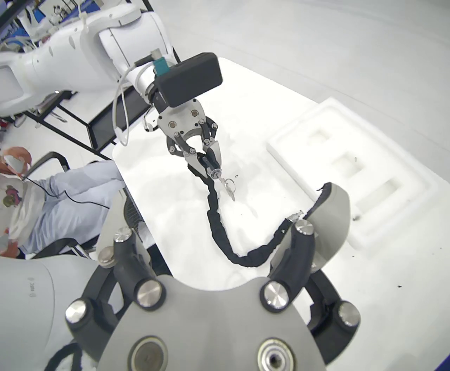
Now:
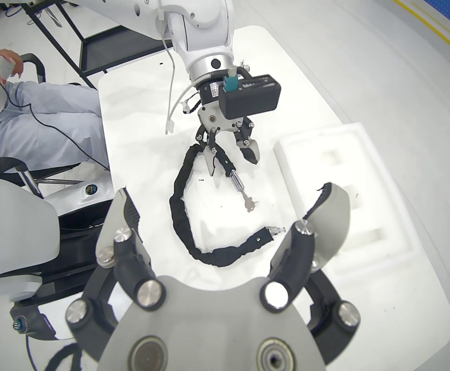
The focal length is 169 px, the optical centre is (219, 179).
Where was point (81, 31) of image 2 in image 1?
[83, 119]
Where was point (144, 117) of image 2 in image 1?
[155, 166]
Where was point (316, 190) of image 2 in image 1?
[316, 169]
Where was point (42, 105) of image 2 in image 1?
[74, 188]
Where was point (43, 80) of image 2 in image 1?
[68, 168]
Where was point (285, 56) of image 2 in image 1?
[248, 71]
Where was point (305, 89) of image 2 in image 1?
[275, 90]
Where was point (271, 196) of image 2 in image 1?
[281, 189]
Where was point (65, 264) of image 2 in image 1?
hidden
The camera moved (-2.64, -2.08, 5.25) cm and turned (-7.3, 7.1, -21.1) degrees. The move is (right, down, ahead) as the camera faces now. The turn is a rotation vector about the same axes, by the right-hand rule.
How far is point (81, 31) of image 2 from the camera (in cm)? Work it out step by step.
In image 1: (83, 119)
Lens distortion: too large to triangulate
Estimated depth ~ 161.2 cm
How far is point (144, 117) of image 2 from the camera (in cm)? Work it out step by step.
In image 1: (155, 166)
Lens distortion: small
With the camera's turn undone = (155, 166) rotated by (7.3, -7.1, 21.1) degrees = (142, 115)
Disparity in x = 142 - 144 = -2 px, too small to triangulate
Estimated depth ~ 46.8 cm
